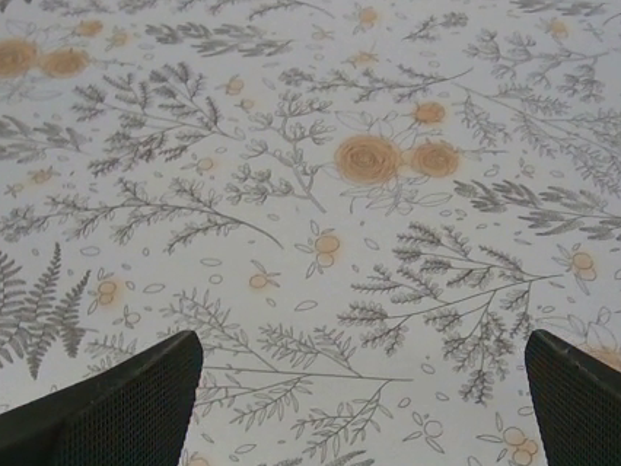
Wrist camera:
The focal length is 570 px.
Q1. I'd like the distance from the camera to the spot at x=178, y=130. (in inches) Just the number.
A1. 14.5

Q2. Which has the larger distance to the camera, the spot at x=407, y=395 or the spot at x=467, y=171?
A2. spot at x=467, y=171

Q3. Need to know the nearer one: the spot at x=394, y=35 or the spot at x=215, y=348.
A3. spot at x=215, y=348

Q4. If I'm looking through this camera, how far away is the spot at x=270, y=133? (in inches) Just the number.
A4. 14.3

Q5. the depth at the spot at x=303, y=41? (in inches) Just the number.
A5. 16.2

Q6. Using depth, how far is the spot at x=407, y=395 from the spot at x=394, y=35? (in inches) Just the number.
A6. 10.4

